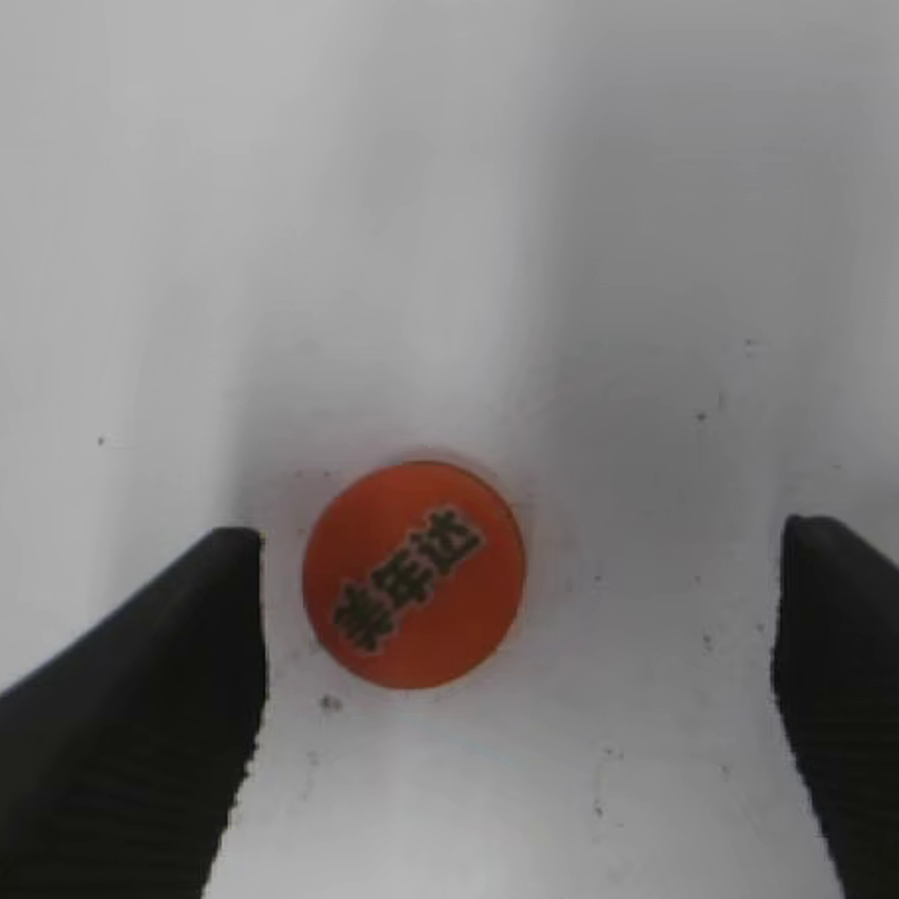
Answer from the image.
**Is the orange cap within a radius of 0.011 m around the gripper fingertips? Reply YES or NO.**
NO

